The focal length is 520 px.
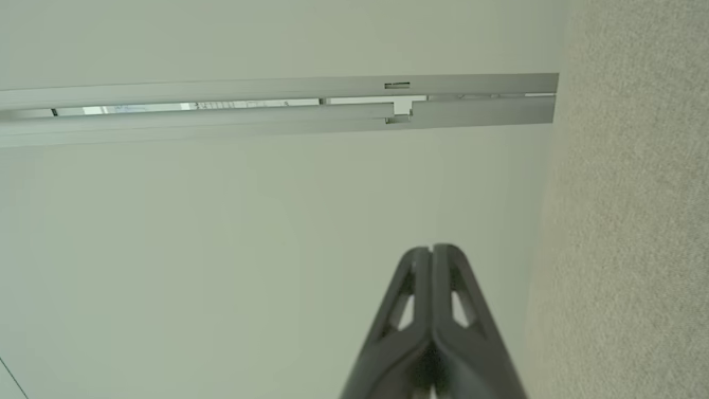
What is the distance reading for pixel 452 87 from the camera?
69.3 cm

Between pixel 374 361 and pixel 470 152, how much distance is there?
0.696 metres

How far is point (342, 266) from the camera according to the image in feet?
2.773

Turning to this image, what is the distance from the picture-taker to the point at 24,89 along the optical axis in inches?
27.33

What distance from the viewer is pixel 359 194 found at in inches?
30.57

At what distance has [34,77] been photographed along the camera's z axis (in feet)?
2.251

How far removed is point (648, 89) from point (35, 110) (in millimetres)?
719

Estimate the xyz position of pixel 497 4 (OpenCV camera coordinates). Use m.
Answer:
(0.179, -0.242, 0.640)

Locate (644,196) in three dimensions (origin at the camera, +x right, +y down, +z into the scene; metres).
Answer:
(0.144, -0.002, 0.243)

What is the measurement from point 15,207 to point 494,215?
690mm

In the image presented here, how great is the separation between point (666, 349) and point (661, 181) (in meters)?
0.079

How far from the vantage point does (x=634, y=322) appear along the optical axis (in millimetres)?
255

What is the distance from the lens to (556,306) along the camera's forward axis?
385mm

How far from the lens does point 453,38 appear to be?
26.05 inches

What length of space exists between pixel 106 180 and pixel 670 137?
712 millimetres

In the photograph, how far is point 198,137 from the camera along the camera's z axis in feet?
2.352

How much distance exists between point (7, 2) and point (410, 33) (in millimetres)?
466

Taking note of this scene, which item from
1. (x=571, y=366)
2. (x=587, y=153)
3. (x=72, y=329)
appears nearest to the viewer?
(x=587, y=153)

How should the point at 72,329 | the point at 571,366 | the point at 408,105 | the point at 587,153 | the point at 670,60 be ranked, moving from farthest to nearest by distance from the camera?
the point at 72,329 > the point at 408,105 > the point at 571,366 > the point at 587,153 > the point at 670,60

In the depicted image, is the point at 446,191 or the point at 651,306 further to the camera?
the point at 446,191

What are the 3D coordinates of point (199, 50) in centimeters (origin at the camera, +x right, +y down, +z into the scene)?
(-18.5, -18.0, 66.2)

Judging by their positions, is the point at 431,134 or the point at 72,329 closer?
the point at 431,134

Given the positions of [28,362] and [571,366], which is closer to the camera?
[571,366]
